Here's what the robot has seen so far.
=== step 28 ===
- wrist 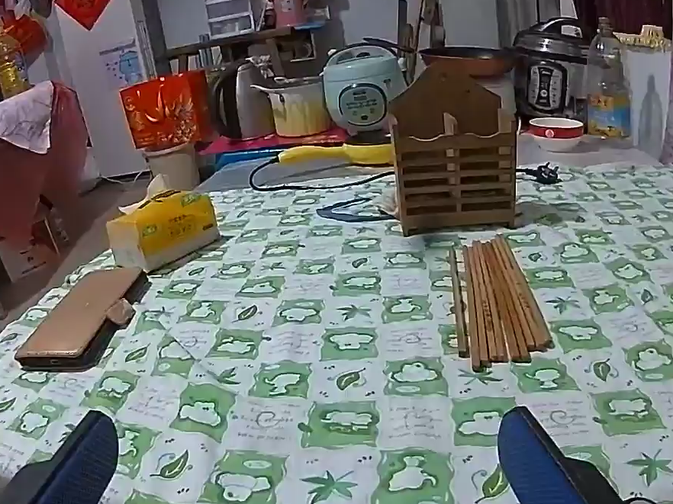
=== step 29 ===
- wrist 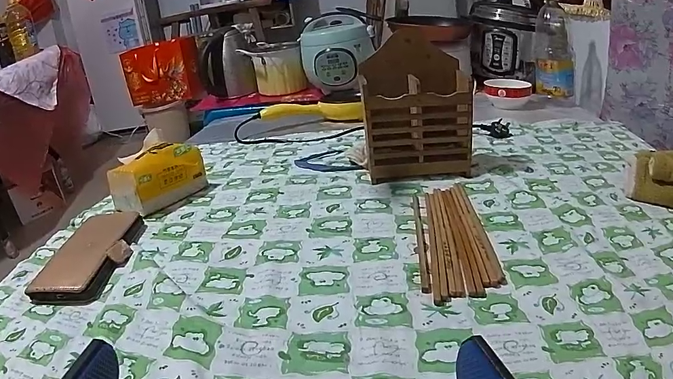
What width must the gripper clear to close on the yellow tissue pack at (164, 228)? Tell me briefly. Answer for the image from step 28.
Around 8.6 centimeters across.
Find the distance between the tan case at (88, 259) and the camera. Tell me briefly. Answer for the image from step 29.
About 41.2 centimeters.
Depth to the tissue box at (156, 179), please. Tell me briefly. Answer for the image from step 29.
Depth: 53.8 centimeters.
